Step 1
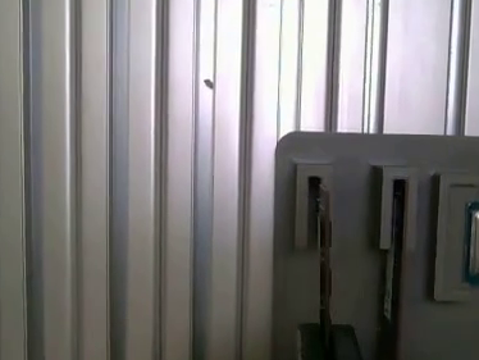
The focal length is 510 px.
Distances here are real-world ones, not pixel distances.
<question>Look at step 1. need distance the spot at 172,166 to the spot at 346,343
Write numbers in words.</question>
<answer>Thirteen centimetres.</answer>
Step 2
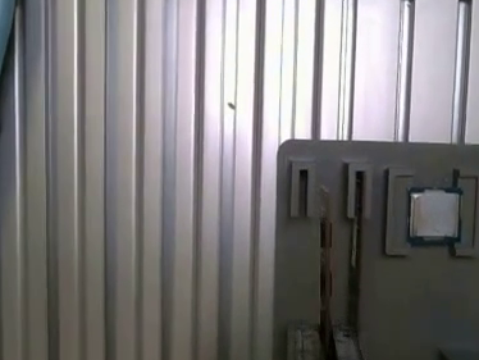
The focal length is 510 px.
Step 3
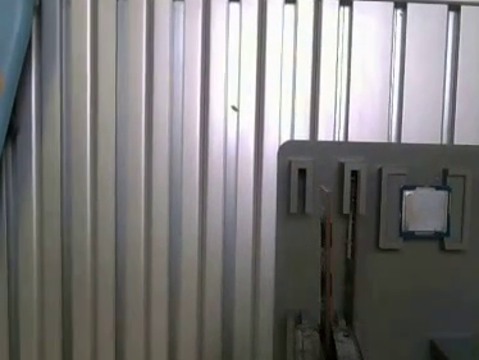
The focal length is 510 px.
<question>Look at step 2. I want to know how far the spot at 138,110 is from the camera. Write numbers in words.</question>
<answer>Thirty-five centimetres.</answer>
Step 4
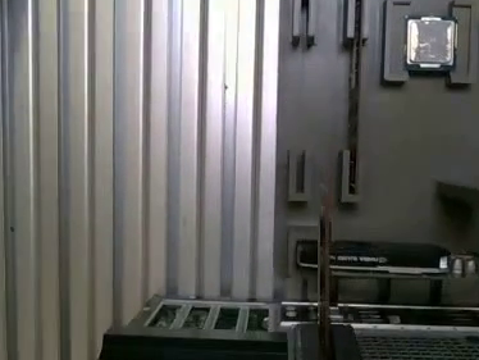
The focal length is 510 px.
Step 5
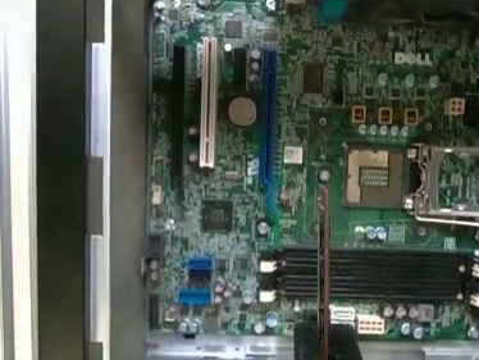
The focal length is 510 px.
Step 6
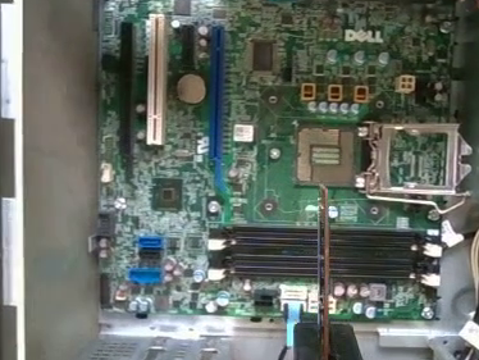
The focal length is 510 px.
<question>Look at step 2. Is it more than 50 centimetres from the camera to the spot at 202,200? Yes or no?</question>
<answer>No.</answer>
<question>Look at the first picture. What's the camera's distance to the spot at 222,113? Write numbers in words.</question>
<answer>Twenty-four centimetres.</answer>
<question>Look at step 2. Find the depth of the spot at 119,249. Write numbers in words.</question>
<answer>Thirty-six centimetres.</answer>
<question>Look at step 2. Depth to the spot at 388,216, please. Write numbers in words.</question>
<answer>Thirty-two centimetres.</answer>
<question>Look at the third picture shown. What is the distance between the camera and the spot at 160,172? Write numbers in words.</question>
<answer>Thirty-seven centimetres.</answer>
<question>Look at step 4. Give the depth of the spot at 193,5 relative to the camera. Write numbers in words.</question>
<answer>Thirty-seven centimetres.</answer>
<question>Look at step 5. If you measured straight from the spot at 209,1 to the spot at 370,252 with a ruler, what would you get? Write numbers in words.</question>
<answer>Twenty-one centimetres.</answer>
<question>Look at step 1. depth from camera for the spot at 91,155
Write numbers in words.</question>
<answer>Twenty-four centimetres.</answer>
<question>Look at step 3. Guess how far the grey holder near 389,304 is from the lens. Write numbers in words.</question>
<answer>Thirty-six centimetres.</answer>
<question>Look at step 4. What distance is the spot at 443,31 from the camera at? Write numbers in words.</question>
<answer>Thirty-four centimetres.</answer>
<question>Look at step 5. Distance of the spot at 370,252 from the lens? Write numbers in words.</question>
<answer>Thirty-five centimetres.</answer>
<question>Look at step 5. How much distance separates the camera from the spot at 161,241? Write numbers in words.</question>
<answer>Thirty-six centimetres.</answer>
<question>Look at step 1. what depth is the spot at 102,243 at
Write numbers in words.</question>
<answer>Twenty-five centimetres.</answer>
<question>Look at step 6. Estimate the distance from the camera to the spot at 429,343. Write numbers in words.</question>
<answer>Thirty-five centimetres.</answer>
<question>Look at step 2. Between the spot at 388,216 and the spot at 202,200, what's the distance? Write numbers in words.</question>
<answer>Thirteen centimetres.</answer>
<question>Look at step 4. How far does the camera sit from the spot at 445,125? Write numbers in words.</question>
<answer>Thirty-five centimetres.</answer>
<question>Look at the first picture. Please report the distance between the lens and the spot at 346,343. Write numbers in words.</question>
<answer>Fourteen centimetres.</answer>
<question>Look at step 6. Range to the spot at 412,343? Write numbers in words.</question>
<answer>Thirty-six centimetres.</answer>
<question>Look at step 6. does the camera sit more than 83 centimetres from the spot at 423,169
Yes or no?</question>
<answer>No.</answer>
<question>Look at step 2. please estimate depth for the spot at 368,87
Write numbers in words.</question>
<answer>Thirty-four centimetres.</answer>
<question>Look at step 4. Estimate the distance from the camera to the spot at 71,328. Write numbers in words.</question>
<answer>Thirty-eight centimetres.</answer>
